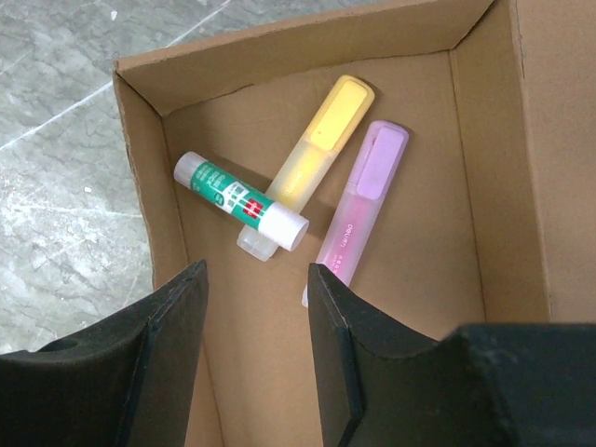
Going straight from the surface at (433, 174) to the surface at (270, 200) covers 10.2 cm.
Between the surface at (360, 313) and the surface at (139, 127), the one lying at greater depth is the surface at (139, 127).
The distance between the lens and the surface at (561, 231) is 19.5 cm.
